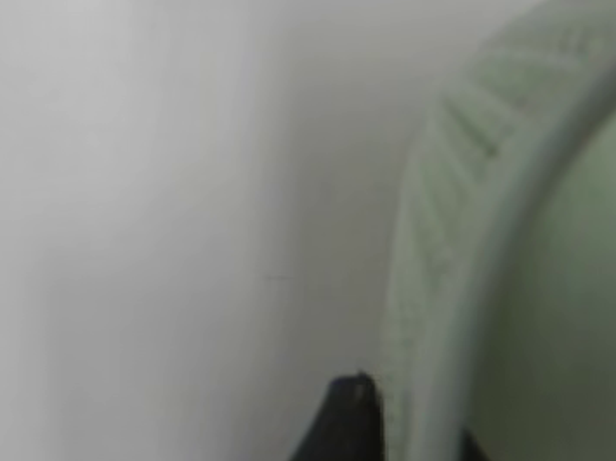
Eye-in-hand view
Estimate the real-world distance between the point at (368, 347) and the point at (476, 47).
6.5 centimeters
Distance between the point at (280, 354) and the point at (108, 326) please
3.5 centimeters
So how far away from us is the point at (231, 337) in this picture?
17.8 centimeters
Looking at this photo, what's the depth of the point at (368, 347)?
17.9 centimeters
